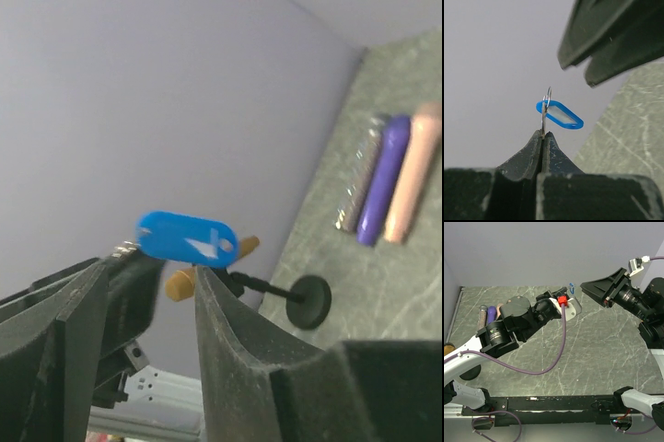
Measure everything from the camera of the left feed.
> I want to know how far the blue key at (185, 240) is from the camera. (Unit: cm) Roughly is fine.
About 17 cm
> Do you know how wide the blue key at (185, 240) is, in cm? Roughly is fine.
About 2 cm
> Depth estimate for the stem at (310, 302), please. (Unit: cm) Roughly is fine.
About 77 cm
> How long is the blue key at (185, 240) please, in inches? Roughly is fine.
About 2 in
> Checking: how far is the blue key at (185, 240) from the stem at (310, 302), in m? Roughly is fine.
About 0.67 m
